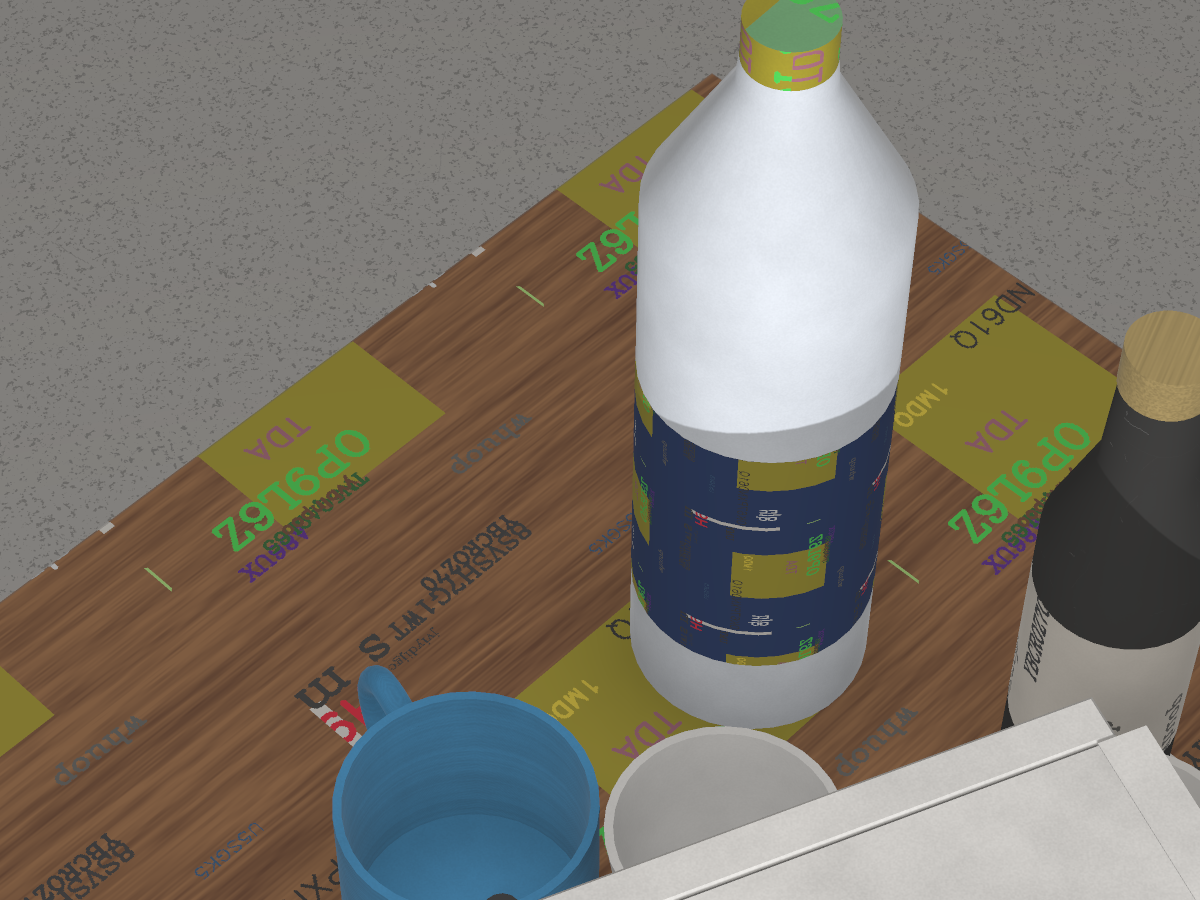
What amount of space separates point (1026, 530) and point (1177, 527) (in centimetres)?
20.8

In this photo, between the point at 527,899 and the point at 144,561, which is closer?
the point at 527,899

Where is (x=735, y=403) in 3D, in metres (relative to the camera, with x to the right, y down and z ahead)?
(0.043, -0.015, 1.004)

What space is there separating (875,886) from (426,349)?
1.622 feet

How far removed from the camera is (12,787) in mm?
1129

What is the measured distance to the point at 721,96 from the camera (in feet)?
3.136

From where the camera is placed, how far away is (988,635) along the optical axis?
3.846 ft

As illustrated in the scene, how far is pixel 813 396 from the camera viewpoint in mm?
1001

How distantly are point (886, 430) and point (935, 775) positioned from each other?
0.787 ft

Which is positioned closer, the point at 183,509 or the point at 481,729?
the point at 481,729

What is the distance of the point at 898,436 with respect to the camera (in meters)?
1.232

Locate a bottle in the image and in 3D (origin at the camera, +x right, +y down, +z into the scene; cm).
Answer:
(766, 378), at (5.2, -2.2, 99.2)

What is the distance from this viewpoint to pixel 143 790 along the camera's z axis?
1.128m

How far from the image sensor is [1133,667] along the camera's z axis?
103.6 centimetres

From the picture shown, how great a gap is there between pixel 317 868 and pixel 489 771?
0.072m

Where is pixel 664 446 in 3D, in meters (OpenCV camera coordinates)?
(0.021, -0.001, 1.045)

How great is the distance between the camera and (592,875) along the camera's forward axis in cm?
104.6

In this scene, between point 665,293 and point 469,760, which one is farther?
point 469,760
